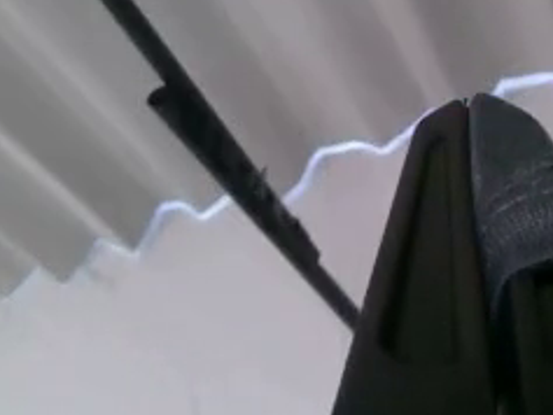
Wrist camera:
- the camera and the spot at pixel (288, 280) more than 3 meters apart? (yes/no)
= No
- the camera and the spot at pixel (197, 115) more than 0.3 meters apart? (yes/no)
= Yes
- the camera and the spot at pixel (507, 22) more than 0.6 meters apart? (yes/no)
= Yes
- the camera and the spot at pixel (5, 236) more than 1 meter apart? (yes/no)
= Yes
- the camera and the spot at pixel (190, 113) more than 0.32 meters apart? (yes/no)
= Yes
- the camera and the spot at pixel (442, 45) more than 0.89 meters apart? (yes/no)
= Yes
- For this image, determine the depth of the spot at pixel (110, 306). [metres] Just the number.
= 1.66
